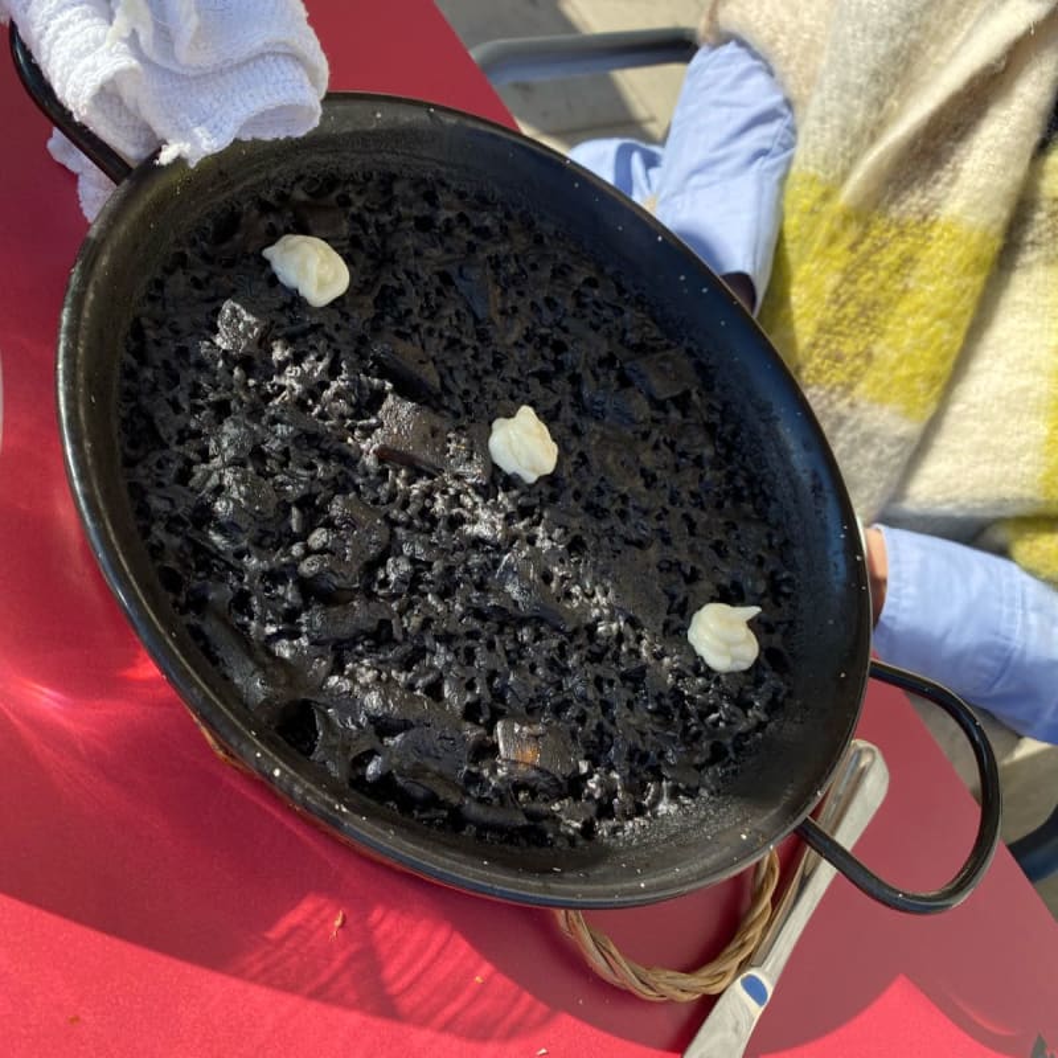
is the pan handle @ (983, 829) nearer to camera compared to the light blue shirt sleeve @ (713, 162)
Yes.

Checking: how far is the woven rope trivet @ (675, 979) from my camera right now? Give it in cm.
57.0 cm.

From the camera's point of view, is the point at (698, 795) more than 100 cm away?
No.

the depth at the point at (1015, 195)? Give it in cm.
78.7 cm.

